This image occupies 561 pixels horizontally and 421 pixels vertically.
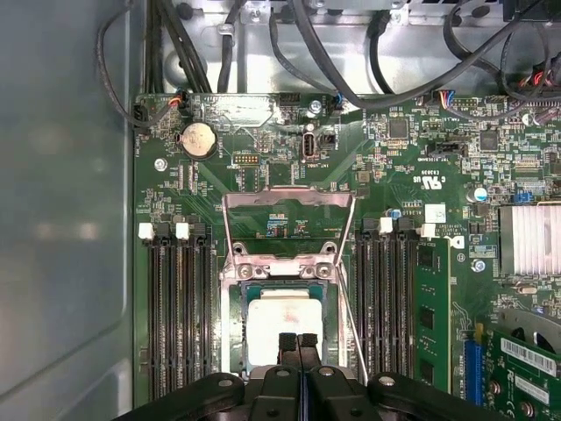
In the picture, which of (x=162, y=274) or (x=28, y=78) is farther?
(x=162, y=274)

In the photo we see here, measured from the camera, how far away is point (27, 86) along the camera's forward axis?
0.378ft

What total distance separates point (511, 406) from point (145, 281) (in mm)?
210

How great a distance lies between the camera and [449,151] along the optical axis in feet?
0.69

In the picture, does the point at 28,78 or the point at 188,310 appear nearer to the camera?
the point at 28,78

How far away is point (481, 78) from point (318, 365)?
0.22m

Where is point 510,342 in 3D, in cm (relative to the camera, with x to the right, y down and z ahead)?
(12.0, 6.6, 17.8)

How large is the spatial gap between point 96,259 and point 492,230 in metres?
0.23

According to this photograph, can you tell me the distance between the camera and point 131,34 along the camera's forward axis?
20.7cm

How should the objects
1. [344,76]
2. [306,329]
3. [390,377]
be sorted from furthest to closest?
1. [344,76]
2. [306,329]
3. [390,377]

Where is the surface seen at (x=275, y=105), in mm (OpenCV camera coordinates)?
(-2, -67, 214)

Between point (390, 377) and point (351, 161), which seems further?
point (351, 161)

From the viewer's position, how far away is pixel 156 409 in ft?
0.29

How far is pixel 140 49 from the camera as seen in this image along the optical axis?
22.0cm

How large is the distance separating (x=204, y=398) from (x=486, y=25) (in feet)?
0.92

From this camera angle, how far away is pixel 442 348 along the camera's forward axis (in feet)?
0.60

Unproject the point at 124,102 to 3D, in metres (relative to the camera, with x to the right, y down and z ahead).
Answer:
(-0.089, -0.065, 0.199)

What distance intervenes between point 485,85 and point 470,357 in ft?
0.57

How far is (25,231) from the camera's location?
4.63 inches

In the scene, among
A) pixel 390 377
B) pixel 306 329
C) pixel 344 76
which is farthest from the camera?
pixel 344 76

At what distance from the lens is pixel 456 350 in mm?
212

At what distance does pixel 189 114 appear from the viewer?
20.9 centimetres

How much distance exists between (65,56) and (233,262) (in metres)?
0.13
